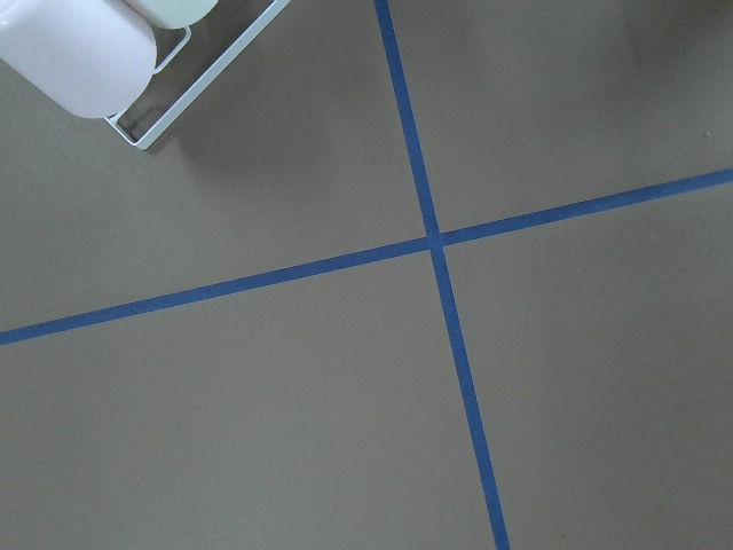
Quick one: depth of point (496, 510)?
38.5 centimetres
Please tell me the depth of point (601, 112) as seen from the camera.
38.4 centimetres
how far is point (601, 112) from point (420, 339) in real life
21.0 centimetres
